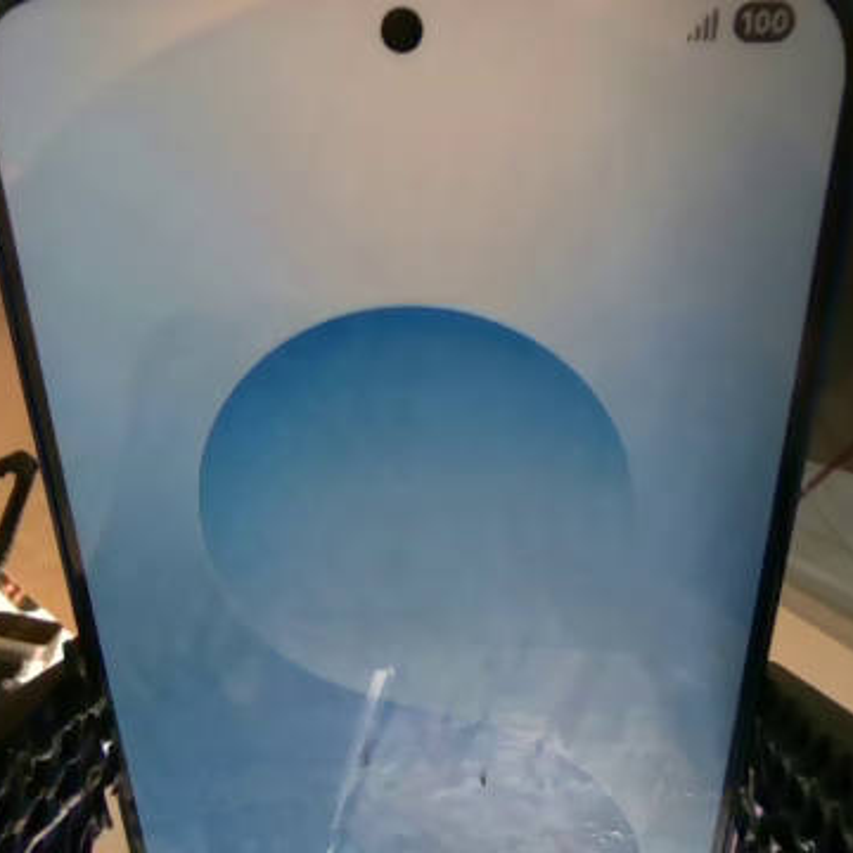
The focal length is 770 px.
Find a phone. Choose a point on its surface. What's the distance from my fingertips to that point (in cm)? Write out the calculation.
Where the fingertips would meet: pixel (420, 700), depth ≈ 9.5 cm
Phone: pixel (418, 240), depth ≈ 7.2 cm
Forward = object depth - fingertip depth = 7.2 - 9.5 = -2.3 cm
Right of the fingertips ≈ 0.0 cm
Down from the fingertips ≈ -5.1 cm
Distance = √(forward² + right² + down²) = √((-2.3)² + 0.0² + (-5.1)²) = 5.6 cm
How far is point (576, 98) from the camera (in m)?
0.067
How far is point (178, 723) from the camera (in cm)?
9.1
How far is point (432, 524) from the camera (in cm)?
8.2
